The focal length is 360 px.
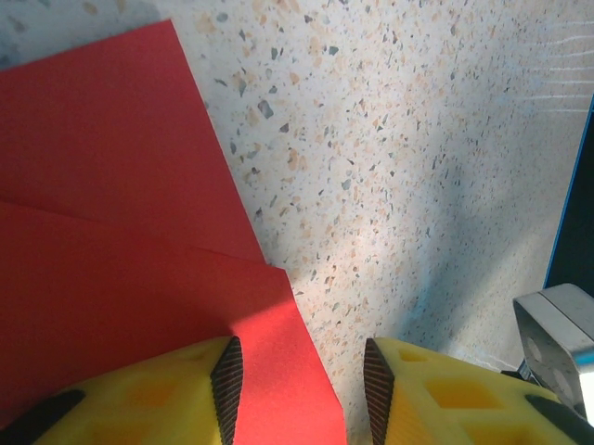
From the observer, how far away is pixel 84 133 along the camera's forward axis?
2.33 inches

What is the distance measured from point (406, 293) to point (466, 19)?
0.12 meters

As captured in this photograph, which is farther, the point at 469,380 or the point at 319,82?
the point at 319,82

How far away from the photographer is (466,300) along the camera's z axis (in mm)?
242

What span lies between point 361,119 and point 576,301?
10.5 centimetres

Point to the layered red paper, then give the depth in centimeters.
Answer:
(111, 232), 6.5 centimeters

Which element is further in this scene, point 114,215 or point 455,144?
point 455,144

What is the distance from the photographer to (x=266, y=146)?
0.09 meters

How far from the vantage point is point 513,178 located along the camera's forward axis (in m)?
0.26

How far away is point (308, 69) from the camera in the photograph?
9.2cm

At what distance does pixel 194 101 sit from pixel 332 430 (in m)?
0.13

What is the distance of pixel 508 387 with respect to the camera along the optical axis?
65 millimetres

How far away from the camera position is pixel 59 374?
0.204ft

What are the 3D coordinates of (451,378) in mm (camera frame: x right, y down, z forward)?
(30, 30, 69)

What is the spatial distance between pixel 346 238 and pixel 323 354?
0.141 feet

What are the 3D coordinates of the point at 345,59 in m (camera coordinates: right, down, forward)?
(0.014, -0.046, 0.101)

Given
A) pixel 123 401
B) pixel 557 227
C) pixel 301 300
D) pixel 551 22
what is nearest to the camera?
pixel 123 401

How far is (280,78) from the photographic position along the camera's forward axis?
0.09m
